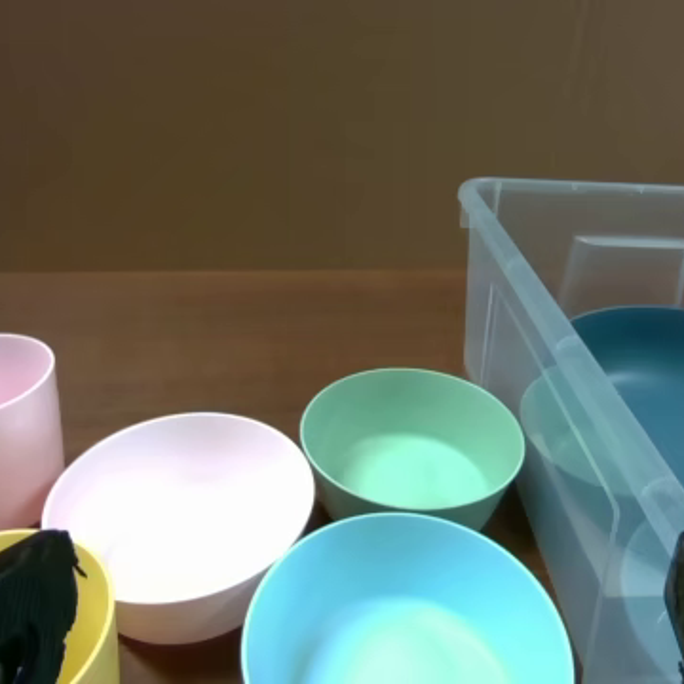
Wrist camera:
In this image, should the gripper shift left or right to narrow the gap between itself and the blue bowl at [398, 601]?
(a) left
(b) right
b
Gripper fingertips to the green bowl at [415, 447], straight line: more than 60 cm?
(a) Yes
(b) No
b
Which direction on screen, down or up, brings the green bowl at [415, 447] to the blue bowl at [398, 601]?
(a) down
(b) up
a
